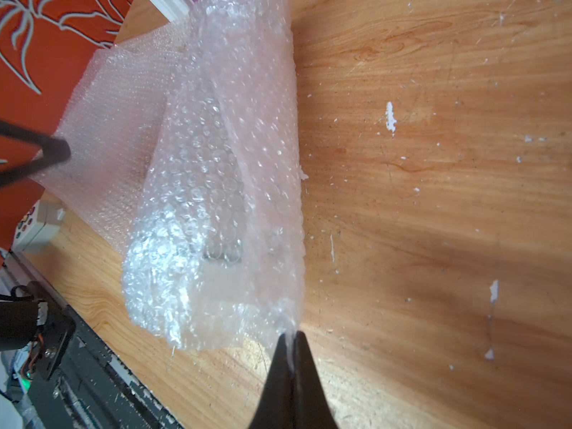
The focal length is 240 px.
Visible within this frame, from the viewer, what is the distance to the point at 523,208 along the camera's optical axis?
143 millimetres

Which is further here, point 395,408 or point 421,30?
point 421,30

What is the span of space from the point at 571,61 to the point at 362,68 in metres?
0.143

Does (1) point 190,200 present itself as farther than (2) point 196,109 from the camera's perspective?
No

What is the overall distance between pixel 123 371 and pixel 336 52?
0.404 meters

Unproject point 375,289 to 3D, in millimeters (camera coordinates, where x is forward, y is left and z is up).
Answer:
(173, -65, -51)

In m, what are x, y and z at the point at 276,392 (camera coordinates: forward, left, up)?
(0.067, 0.003, -0.046)

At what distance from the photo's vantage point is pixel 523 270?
13.7 centimetres

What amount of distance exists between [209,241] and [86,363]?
0.337 metres

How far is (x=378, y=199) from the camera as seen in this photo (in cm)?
18.8

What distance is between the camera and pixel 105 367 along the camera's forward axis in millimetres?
301

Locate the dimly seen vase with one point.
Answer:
(218,233)

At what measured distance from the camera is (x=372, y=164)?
0.649 feet

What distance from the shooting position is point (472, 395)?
0.441 feet

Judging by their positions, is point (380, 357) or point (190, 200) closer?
point (190, 200)

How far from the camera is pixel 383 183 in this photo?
19.0cm

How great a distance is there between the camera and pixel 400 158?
188mm

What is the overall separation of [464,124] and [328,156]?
4.14 inches
